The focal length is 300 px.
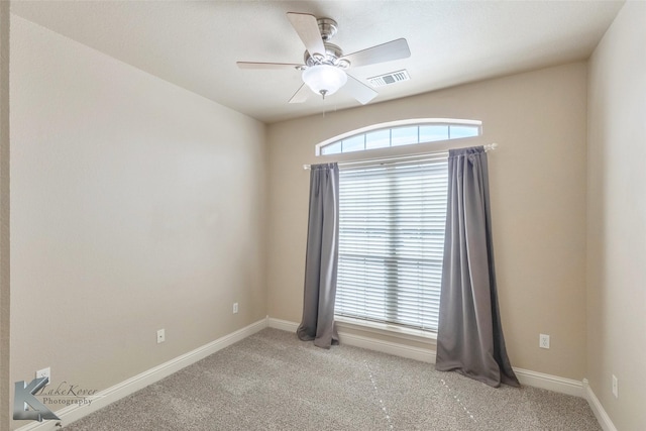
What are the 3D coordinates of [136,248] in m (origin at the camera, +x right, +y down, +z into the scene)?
(-1.53, 0.27, 2.47)

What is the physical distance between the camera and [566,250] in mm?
2355

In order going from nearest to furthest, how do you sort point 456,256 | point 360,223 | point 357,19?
1. point 357,19
2. point 456,256
3. point 360,223

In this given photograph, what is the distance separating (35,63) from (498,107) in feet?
11.1

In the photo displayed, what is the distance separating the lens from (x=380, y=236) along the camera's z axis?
322 cm

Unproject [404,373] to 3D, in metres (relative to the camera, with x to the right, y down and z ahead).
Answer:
(0.72, 1.41, 2.68)

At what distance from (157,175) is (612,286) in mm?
3436

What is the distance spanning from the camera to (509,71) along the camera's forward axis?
2469mm

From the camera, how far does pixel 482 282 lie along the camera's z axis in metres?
2.54

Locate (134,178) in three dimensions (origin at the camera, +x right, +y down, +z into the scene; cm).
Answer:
(-154, -31, 246)

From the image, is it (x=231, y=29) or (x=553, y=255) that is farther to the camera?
(x=553, y=255)

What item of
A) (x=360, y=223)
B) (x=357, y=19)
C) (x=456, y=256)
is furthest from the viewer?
(x=360, y=223)

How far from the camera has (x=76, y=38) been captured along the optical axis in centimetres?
205

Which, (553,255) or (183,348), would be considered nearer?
(553,255)

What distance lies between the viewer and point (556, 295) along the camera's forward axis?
2.39 metres

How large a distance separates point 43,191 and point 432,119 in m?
3.11

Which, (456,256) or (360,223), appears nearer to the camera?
(456,256)

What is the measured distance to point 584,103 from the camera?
7.56 ft

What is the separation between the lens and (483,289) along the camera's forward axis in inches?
99.9

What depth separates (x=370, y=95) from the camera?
2.22 meters

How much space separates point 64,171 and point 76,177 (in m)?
0.08

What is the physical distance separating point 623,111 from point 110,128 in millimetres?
3414

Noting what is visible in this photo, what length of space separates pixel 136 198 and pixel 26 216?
699mm
